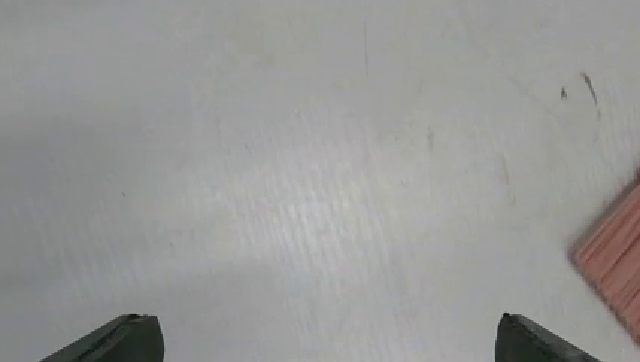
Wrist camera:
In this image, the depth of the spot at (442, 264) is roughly 31 cm.
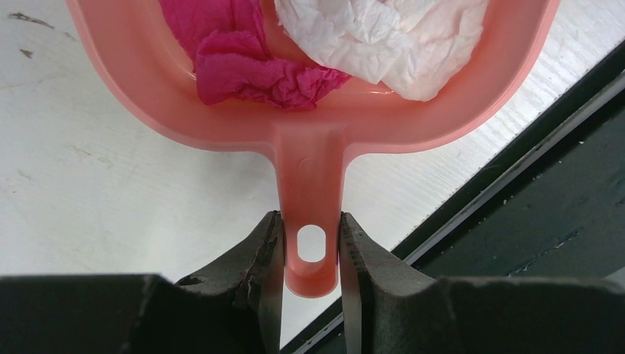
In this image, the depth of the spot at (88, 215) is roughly 20 cm.
